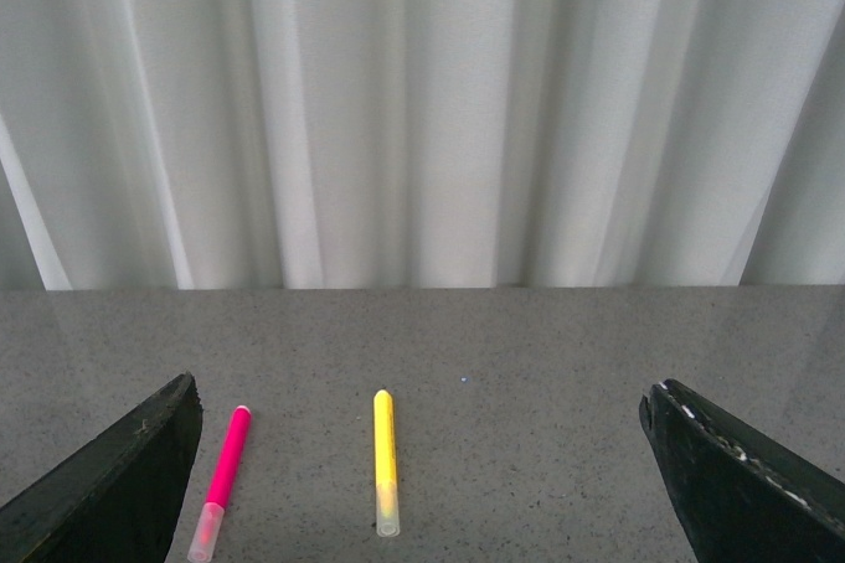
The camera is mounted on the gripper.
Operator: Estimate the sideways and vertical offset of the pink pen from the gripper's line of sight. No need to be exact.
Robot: Left 12 centimeters, down 25 centimeters.
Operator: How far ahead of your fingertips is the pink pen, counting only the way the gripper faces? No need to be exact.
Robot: 15 centimeters.
